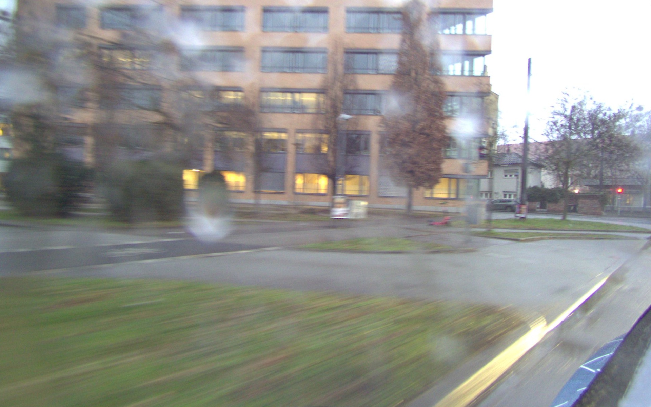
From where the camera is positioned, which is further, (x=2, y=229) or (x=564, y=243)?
(x=564, y=243)

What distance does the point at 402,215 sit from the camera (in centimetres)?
2135

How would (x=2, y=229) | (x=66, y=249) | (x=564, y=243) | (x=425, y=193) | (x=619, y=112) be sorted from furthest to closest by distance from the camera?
(x=425, y=193)
(x=619, y=112)
(x=564, y=243)
(x=2, y=229)
(x=66, y=249)

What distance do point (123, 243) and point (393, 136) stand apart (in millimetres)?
16960

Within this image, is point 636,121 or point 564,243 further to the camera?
point 636,121

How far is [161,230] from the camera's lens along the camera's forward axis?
10355 mm

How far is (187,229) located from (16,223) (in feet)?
15.0

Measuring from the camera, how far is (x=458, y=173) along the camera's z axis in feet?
96.4

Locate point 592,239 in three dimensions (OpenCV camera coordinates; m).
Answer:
(10.90, 1.53, 13.51)

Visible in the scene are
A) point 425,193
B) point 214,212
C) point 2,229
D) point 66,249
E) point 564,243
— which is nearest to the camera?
point 66,249

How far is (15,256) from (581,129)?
24.6 meters

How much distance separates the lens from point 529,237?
494 inches

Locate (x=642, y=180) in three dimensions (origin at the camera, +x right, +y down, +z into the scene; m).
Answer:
(44.12, -2.50, 46.18)

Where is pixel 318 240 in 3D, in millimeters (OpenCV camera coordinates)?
(-65, 1066, 9095)

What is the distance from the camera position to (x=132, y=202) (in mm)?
10992

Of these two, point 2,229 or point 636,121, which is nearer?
point 2,229

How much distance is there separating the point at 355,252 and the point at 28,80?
21.5 ft

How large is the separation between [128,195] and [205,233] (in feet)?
10.3

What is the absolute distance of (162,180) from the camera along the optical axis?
11.6m

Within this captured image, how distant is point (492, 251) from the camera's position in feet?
30.4

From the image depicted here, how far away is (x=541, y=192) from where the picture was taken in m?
45.0

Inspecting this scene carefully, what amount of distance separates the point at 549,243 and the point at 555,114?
12267 millimetres

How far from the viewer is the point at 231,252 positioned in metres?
7.76
